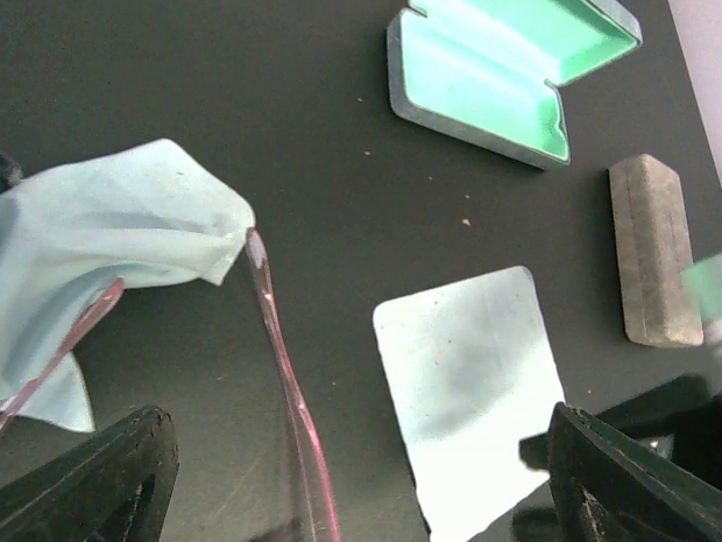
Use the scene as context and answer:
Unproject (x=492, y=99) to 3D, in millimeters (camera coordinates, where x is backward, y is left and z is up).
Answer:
(-319, -91, 119)

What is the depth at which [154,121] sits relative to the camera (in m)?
0.191

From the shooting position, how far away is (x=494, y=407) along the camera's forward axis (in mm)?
271

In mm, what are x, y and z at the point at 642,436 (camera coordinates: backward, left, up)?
(-176, -110, -64)

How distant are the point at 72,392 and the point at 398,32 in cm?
24.6

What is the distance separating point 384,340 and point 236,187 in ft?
0.343

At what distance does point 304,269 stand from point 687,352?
414mm

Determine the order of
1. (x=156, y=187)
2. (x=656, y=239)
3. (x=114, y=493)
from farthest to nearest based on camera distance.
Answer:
(x=656, y=239)
(x=156, y=187)
(x=114, y=493)

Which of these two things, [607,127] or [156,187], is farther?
[607,127]

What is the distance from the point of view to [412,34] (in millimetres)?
276

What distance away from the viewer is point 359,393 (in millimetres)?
221

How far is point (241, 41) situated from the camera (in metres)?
0.222

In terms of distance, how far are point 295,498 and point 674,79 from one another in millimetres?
656

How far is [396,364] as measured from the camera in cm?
23.7

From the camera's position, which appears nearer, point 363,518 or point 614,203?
point 363,518

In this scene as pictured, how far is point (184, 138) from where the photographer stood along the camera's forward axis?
0.197m

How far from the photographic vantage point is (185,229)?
184mm

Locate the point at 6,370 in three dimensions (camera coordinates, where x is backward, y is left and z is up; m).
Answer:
(-0.138, 0.108, -0.030)

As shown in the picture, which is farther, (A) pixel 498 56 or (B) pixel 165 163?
(A) pixel 498 56

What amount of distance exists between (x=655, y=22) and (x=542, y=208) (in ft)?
1.360

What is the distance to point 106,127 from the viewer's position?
17.9 cm

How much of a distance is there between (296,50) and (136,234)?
140mm

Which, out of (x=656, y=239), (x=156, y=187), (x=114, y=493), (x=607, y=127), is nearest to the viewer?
(x=114, y=493)
